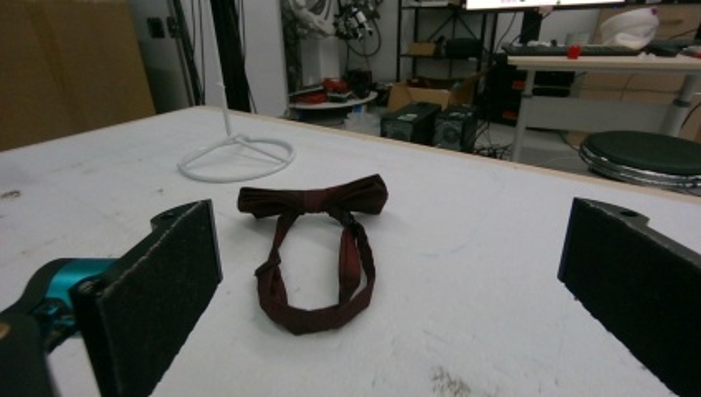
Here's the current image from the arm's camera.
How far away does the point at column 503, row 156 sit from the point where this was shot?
About 2.03m

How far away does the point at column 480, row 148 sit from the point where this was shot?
About 2.10m

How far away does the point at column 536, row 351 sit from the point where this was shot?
About 0.19m

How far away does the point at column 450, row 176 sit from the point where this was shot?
About 0.38m

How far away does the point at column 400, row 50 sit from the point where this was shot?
About 3.10m

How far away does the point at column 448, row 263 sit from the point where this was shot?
About 0.25m

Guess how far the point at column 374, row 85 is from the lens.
About 3.11m

